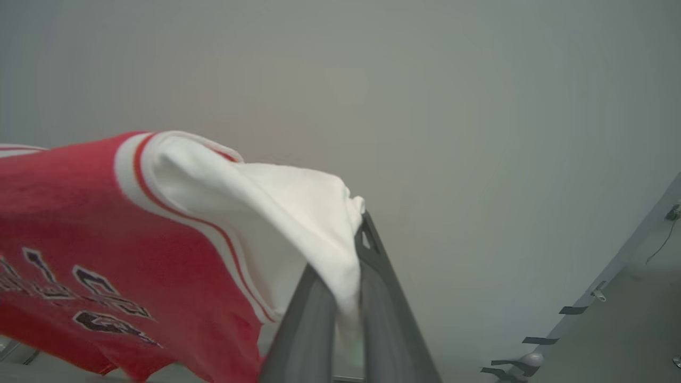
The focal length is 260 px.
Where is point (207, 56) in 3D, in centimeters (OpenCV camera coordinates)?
(-13.4, -13.6, 26.0)

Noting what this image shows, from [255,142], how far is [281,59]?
95 millimetres

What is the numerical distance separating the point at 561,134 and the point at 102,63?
1.657 feet

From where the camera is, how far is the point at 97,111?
0.29 meters

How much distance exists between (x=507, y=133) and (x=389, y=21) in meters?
0.18

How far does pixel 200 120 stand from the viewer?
289 mm

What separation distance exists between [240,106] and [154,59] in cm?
9.4

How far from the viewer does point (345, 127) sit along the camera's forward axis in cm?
29.6

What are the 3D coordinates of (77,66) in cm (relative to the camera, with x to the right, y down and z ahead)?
(-27.6, -13.1, 26.0)

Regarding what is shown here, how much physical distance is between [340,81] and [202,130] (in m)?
0.16

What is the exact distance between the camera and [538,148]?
300mm

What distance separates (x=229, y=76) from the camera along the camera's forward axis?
26.8 cm

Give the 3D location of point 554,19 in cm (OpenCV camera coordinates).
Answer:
(20.5, -16.3, 23.9)

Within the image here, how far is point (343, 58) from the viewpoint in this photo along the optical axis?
26.5 cm

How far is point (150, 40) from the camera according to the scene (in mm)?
253

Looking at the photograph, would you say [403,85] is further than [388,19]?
Yes

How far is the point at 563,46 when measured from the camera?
0.812 ft

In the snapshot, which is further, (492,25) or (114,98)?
(114,98)

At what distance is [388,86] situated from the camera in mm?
278
